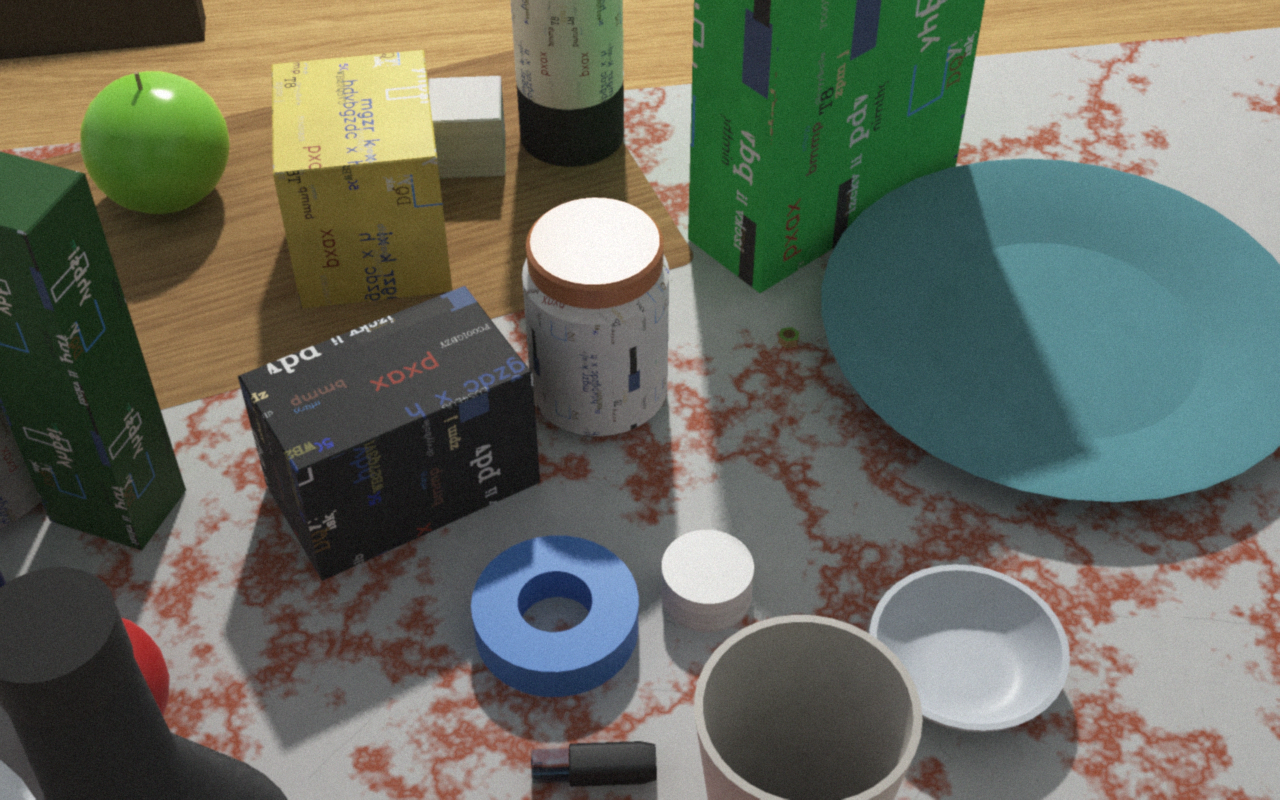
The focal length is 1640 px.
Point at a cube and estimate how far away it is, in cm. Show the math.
Location: (468, 126)
Edges: (465, 77), (469, 176)
Span in pixels = √((469 − 465)² + (176 − 77)²) = 99 px
Actual span ≈ 5.5 cm
Depth = focal length × actual span ÷ span in pixels = 1640 × 5.5 ÷ 99 = 91.1 cm
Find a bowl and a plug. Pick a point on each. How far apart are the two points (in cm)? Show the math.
Bowl: pixel (974, 646), depth ≈ 70.0 cm
Plug: pixel (596, 764), depth ≈ 65.4 cm
Gap in the image plane ≈ 16.5 cm
Depth gap = 70.0 − 65.4 = 4.6 cm
Straight-line distance = √(gap in the image plane² + depth gap²) = √(16.5² + 4.6²) = 17.1 cm
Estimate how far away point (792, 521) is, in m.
0.752
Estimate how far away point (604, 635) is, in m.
0.687
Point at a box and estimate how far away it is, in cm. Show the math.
Location: (359, 178)
Edges: (342, 58), (370, 300)
Span in pixels = √((370 − 342)² + (300 − 58)²) = 244 px
Actual span ≈ 12.4 cm
Depth = focal length × actual span ÷ span in pixels = 1640 × 12.4 ÷ 244 = 83.3 cm
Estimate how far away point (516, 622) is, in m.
0.691
